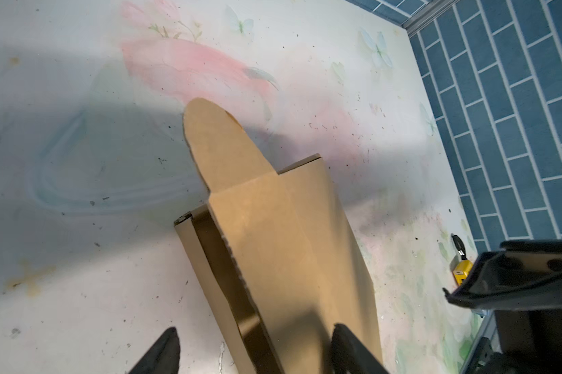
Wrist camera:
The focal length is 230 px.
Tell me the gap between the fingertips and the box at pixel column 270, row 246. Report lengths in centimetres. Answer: The fingertips are 3.6 centimetres from the box.
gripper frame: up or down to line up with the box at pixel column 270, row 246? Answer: It's up in the gripper's frame.
